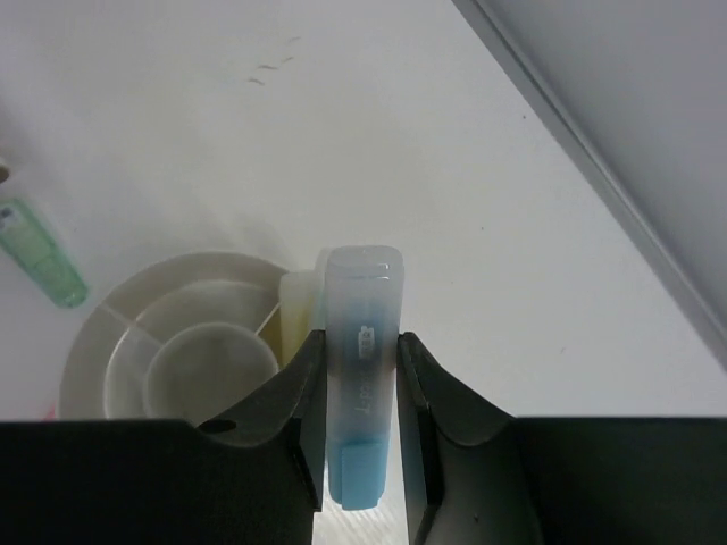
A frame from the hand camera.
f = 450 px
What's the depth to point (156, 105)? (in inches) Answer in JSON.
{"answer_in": 13.8}
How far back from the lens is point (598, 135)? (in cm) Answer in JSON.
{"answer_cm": 49.4}
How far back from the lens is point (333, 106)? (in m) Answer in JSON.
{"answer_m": 0.395}
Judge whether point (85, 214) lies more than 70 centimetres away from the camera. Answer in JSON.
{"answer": false}
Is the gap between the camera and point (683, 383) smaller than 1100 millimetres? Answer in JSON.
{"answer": true}
